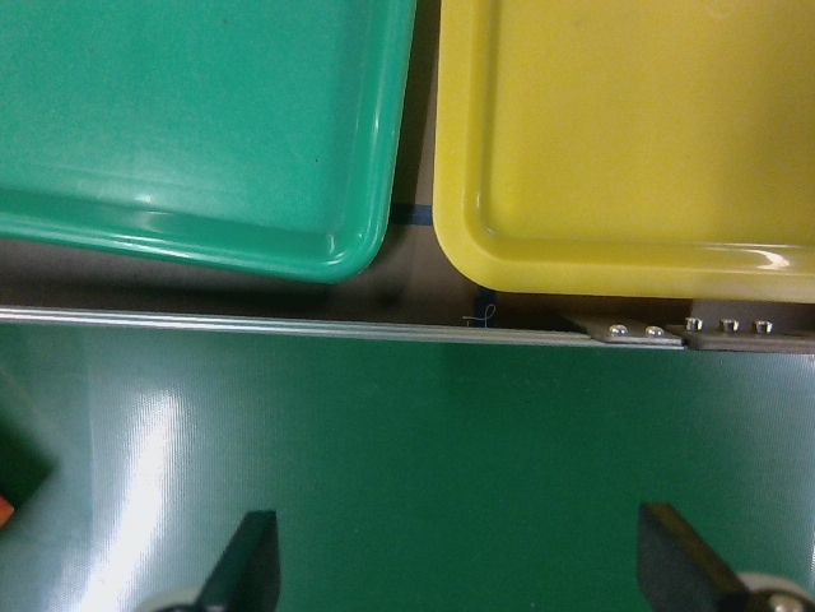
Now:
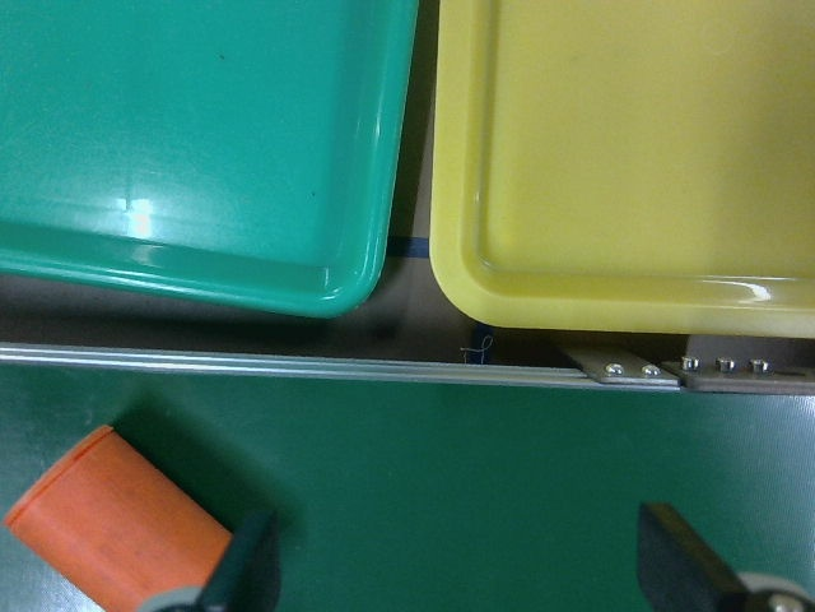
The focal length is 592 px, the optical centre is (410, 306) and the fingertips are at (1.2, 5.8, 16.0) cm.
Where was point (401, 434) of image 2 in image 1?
[404, 394]
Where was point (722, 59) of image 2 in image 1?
[726, 23]
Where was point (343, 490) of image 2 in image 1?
[343, 457]
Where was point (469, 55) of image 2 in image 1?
[472, 16]
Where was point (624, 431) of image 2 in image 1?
[628, 390]
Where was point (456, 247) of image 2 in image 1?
[459, 214]
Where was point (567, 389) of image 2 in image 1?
[571, 347]
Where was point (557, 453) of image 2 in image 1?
[560, 413]
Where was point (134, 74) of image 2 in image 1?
[136, 40]
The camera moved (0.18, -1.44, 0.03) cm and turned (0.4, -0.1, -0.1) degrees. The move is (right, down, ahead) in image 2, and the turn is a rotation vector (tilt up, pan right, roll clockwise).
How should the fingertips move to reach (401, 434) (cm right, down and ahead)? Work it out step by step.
In image 1: (404, 394)
Lens distortion: small
Without the rotation = (404, 394) rotated by (-0.4, 0.1, 0.1) degrees = (405, 398)
Disparity in y = 398 − 434 = -36 px
Pixels from centre = 398 − 306 = 92 px
Depth = (focal length × move down − pixels from centre × move ahead) / disparity = (592 × (-1.44) − 92 × 0.03) / (-36) = (-852.48 − 2.76) / (-36) = -855.24 / (-36) = 23.8 cm
Right of the camera = (x − centre x) × depth / focal length = (401 − 410) × 23.8 / 592 = -0.4 cm
Down from the camera = (y − centre y) × depth / focal length = (434 − 306) × 23.8 / 592 = 5.1 cm
Offset = (right, down, depth) − fingertips = (-0.4, 5.1, 23.8) − (1.2, 5.8, 16.0) = (-1.6, -0.7, 7.8) cm
Between the fingers? no
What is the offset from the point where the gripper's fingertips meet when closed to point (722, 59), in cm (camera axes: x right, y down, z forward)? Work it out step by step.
In image 1: (726, 23)
Lens distortion: small
Without the rotation = (726, 23) rotated by (-0.4, 0.1, 0.1) degrees = (727, 28)
Disparity in y = 28 − 59 = -31 px
Pixels from centre = 28 − 306 = -278 px
Depth = (focal length × move down − pixels from centre × move ahead) / disparity = (592 × (-1.44) − (-278) × 0.03) / (-31) = (-852.48 − (-8.34)) / (-31) = -844.14 / (-31) = 27.2 cm
Right of the camera = (x − centre x) × depth / focal length = (722 − 410) × 27.2 / 592 = 14.3 cm
Down from the camera = (y − centre y) × depth / focal length = (59 − 306) × 27.2 / 592 = -11.3 cm
Offset = (right, down, depth) − fingertips = (14.3, -11.3, 27.2) − (1.2, 5.8, 16.0) = (13.1, -17.1, 11.2) cm
Between the fingers? no
